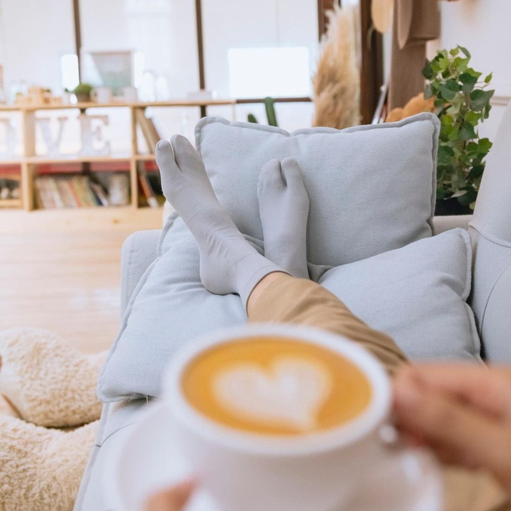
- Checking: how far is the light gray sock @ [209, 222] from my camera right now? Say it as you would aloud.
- one hundred thirty-one centimetres
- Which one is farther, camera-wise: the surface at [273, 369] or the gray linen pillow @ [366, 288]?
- the gray linen pillow @ [366, 288]
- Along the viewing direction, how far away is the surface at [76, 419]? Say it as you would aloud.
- one hundred sixty-one centimetres
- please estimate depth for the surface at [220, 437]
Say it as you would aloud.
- sixty-seven centimetres
